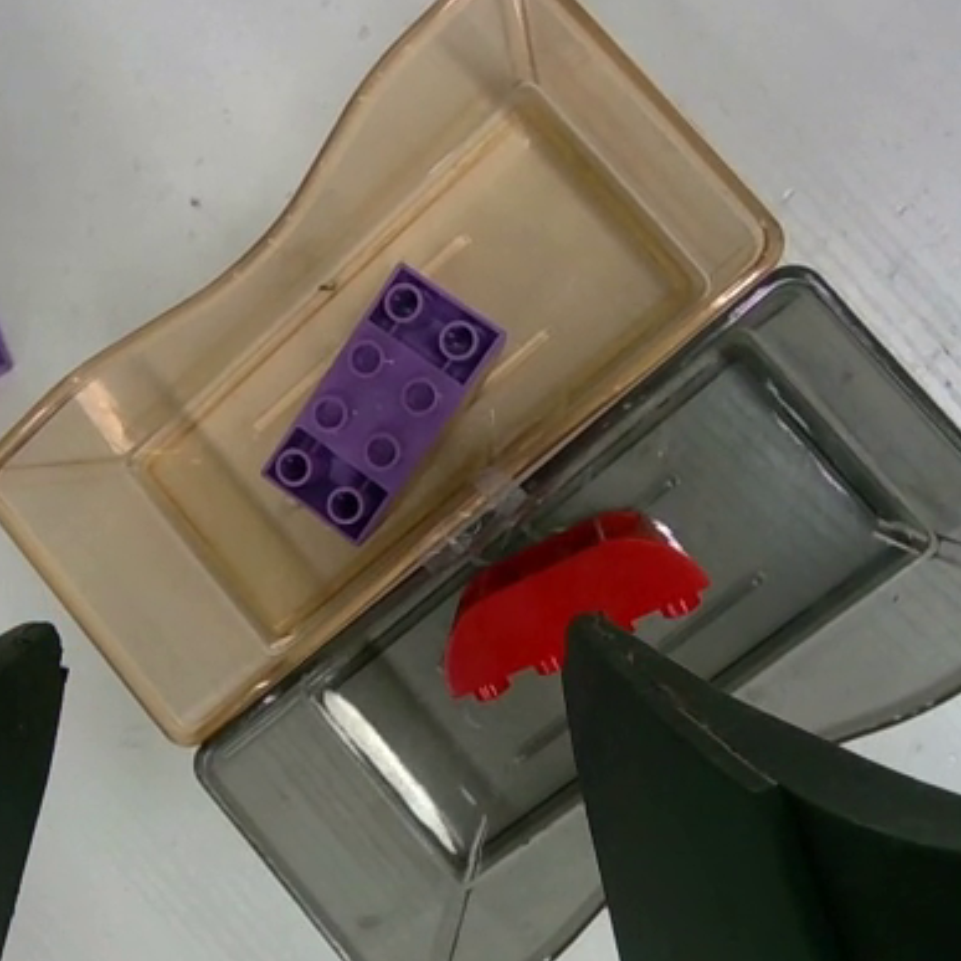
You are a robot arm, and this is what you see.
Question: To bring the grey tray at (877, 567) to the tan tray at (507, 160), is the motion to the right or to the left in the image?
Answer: left

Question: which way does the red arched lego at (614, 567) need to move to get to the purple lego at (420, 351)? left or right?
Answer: left

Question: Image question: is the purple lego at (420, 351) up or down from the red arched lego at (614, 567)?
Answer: up

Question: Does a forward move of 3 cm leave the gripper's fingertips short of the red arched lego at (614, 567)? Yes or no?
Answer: yes

